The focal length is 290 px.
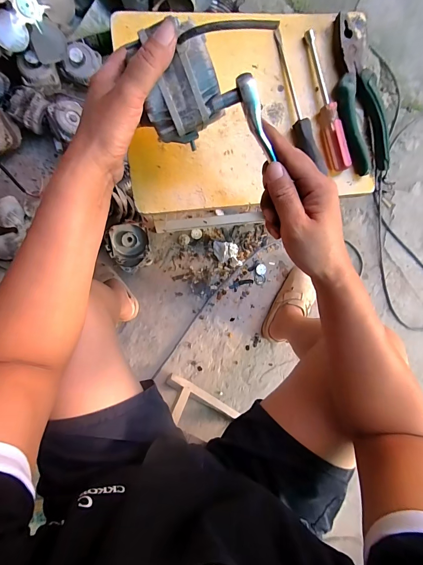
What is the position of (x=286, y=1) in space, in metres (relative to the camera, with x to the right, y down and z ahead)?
(0.212, -0.796, 0.827)

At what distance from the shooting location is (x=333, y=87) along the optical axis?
0.389 m

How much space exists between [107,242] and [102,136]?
43.1cm

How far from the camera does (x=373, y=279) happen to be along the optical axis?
0.879 metres

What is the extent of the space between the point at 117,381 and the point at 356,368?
29.9 centimetres

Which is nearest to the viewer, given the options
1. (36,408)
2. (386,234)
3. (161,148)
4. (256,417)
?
(36,408)

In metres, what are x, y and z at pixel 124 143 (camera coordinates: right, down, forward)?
(-0.075, -0.121, 0.254)

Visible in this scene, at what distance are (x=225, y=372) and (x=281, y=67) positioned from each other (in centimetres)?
71.5

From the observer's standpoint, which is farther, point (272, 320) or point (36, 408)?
point (272, 320)

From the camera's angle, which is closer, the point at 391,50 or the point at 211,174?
the point at 211,174

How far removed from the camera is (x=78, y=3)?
654mm

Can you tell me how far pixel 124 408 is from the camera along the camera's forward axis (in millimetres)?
399

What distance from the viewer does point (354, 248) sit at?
875 millimetres

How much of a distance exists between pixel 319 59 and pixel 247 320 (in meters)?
0.611

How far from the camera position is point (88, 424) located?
36.5 centimetres

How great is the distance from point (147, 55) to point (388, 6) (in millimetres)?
1088

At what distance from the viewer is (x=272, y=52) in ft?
1.230

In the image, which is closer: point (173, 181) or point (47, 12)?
point (173, 181)

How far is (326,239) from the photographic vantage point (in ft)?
0.836

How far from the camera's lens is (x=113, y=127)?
241 millimetres

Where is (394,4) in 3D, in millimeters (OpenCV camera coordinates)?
(548, -831, 874)

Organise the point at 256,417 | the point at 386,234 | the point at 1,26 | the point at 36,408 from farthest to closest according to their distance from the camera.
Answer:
1. the point at 386,234
2. the point at 1,26
3. the point at 256,417
4. the point at 36,408

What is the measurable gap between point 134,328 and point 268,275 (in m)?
0.407
